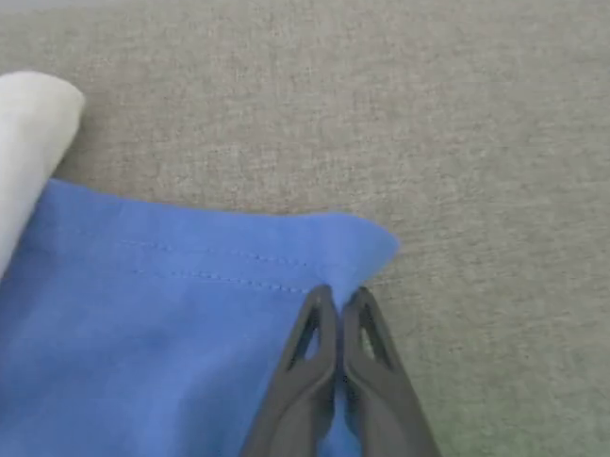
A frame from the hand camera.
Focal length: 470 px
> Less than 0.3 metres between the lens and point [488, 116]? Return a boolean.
true
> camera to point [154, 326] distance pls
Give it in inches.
4.9 inches
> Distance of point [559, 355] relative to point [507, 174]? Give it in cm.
5.5 centimetres
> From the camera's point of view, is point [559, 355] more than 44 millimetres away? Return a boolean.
true
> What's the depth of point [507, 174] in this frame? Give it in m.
0.135 metres
